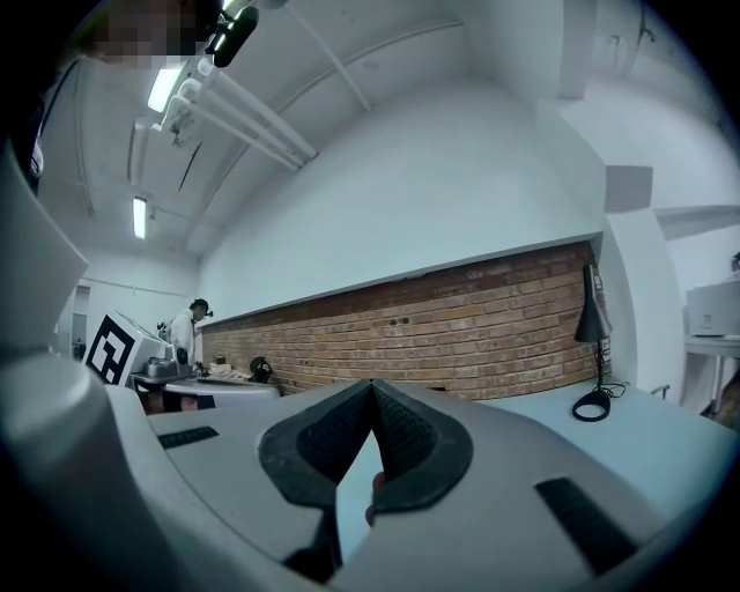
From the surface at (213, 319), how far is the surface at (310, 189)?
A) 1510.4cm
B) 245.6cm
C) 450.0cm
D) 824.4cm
B
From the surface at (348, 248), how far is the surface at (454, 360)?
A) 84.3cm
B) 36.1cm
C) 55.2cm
A
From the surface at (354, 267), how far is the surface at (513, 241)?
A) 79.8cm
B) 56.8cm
A
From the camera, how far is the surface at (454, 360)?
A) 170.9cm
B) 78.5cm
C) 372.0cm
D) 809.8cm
B
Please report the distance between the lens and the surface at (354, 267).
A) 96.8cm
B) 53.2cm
A
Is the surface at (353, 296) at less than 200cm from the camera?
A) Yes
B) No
A
